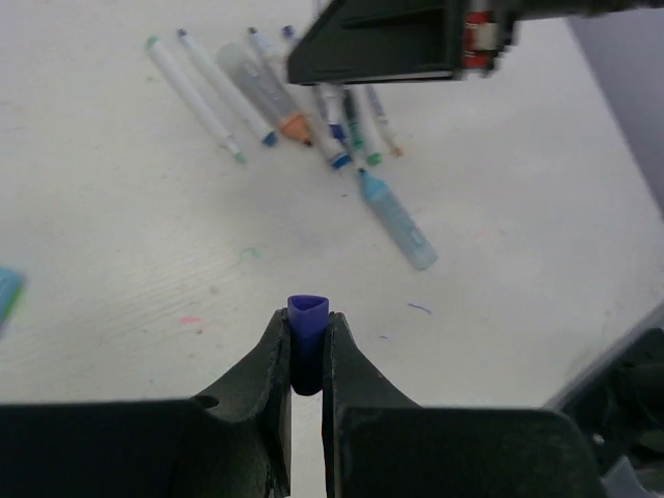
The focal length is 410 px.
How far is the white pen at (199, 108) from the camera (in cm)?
30.1
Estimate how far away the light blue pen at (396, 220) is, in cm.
35.2
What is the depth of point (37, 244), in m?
0.24
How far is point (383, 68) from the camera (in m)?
0.17
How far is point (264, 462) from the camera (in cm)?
7.1
